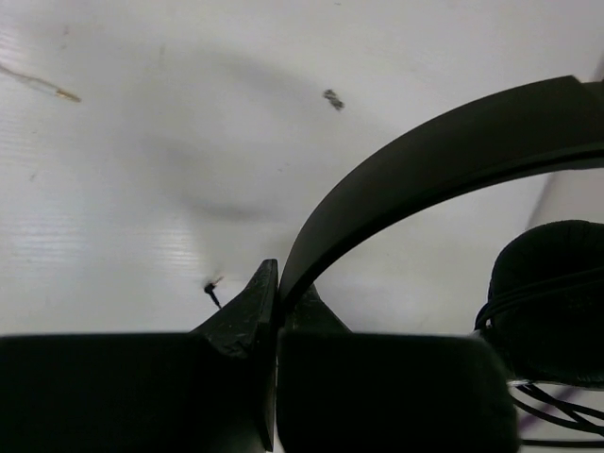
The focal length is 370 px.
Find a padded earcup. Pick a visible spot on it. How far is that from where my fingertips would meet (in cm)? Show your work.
Where the fingertips would meet: at (286, 271), depth ≈ 14.9 cm
Padded earcup: at (550, 337), depth ≈ 14.7 cm
Forward = object depth - fingertip depth = 14.7 - 14.9 = -0.2 cm
Right of the fingertips ≈ 10.6 cm
Down from the fingertips ≈ 2.6 cm
Total distance = √(forward² + right² + down²) = √((-0.2)² + 10.6² + 2.6²) = 10.9 cm
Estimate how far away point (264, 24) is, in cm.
32.0
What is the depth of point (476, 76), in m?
0.491
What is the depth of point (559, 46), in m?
0.563
